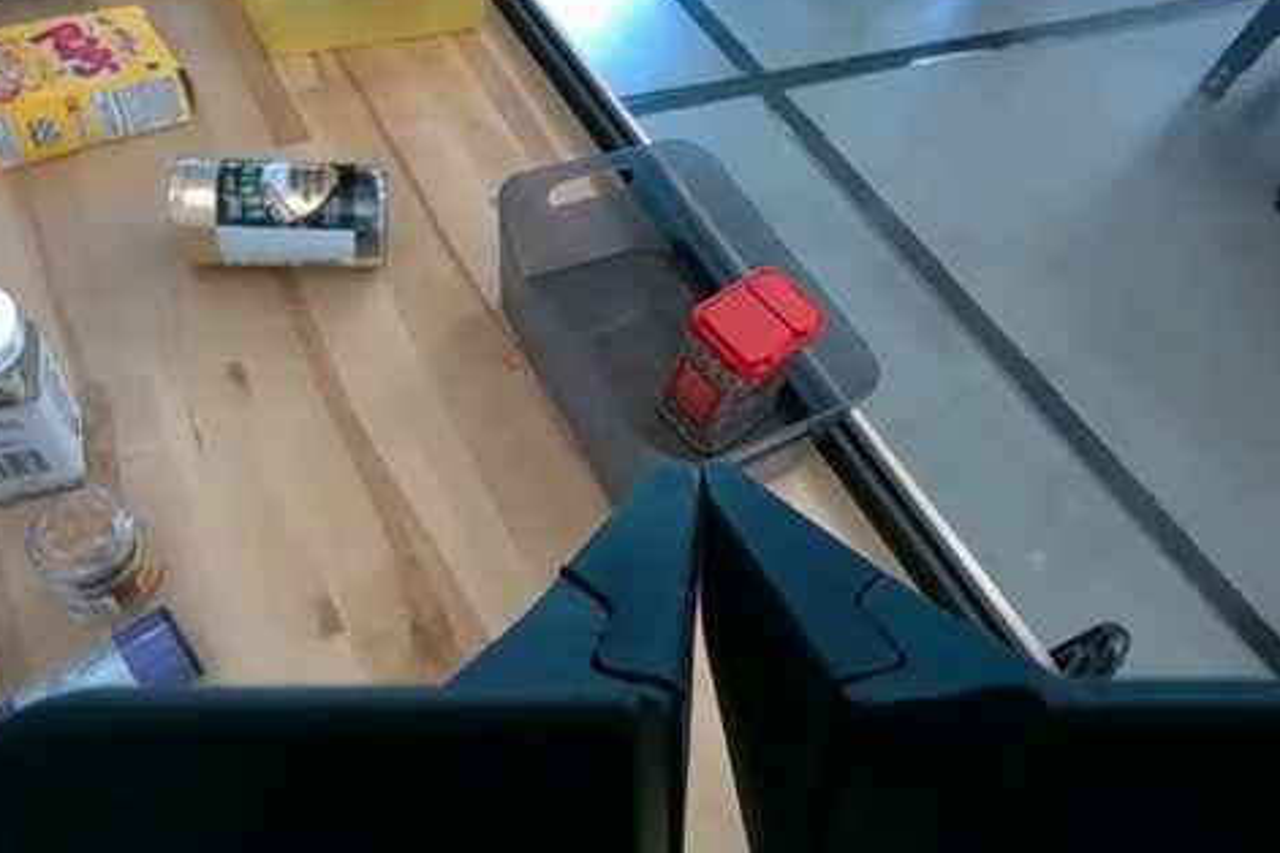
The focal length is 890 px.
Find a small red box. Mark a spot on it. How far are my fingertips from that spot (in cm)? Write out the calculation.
Where the fingertips would meet: at (715, 513), depth ≈ 10.9 cm
Small red box: at (756, 324), depth ≈ 44.5 cm
Ahead = object depth - fingertip depth = 44.5 - 10.9 = 33.6 cm
Right of the fingertips ≈ 5.3 cm
Down from the fingertips ≈ -3.7 cm
Distance = sqrt(ahead^2 + right^2 + down^2) = sqrt(33.6^2 + 5.3^2 + (-3.7)^2) = 34.2 cm
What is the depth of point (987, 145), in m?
2.236
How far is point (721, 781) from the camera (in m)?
0.394
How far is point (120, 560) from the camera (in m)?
0.354
